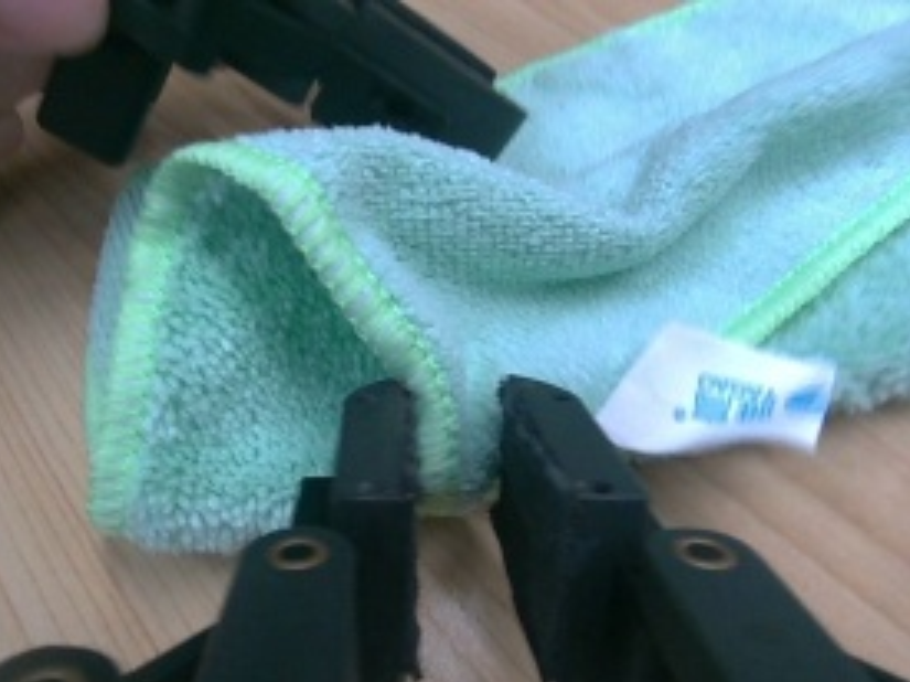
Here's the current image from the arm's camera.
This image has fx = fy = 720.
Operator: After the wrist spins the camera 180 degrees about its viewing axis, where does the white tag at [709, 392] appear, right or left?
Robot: left
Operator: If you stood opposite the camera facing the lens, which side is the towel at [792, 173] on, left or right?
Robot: left
